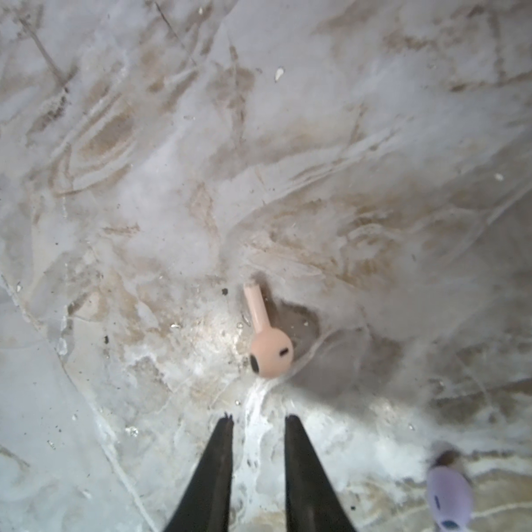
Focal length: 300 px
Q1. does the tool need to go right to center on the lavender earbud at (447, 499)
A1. Yes

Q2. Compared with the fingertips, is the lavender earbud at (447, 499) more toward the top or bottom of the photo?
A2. Bottom

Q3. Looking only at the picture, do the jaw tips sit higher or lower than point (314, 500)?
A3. Higher

